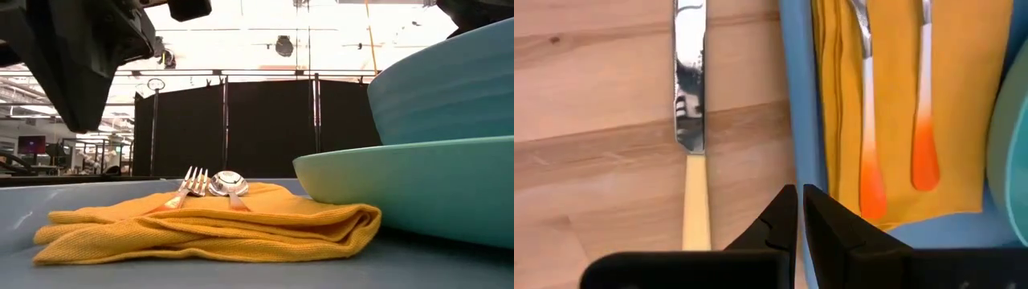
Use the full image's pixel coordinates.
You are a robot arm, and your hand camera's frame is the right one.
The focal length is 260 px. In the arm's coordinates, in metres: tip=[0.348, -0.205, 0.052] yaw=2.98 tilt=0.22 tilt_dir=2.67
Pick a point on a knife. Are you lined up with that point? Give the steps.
Knife: pixel (692, 137)
Spot straight below the gripper: (769, 141)
Gap right in the picture ≈ -0.046 m
Gap up in the picture ≈ 0.007 m
Picture right, in the arm's axes = (cos(yaw), sin(yaw)) = (cos(2.98), sin(2.98)) = (-0.987, 0.161)
Picture up, in the arm's axes = (-sin(yaw), cos(yaw)) = (-0.161, -0.987)
Move = gap right · picture right + gap up · picture up = -0.046 · (-0.987, 0.161) + 0.007 · (-0.161, -0.987) = (0.044, -0.014) m
New position = tip + move = (0.348, -0.205) + (0.044, -0.014) = (0.392, -0.219) m
Length of the move = √(0.044² + (-0.014)²) = 0.046 m
Lined up (within 0.02 m)? 0.046 ≥ 0.02, so no
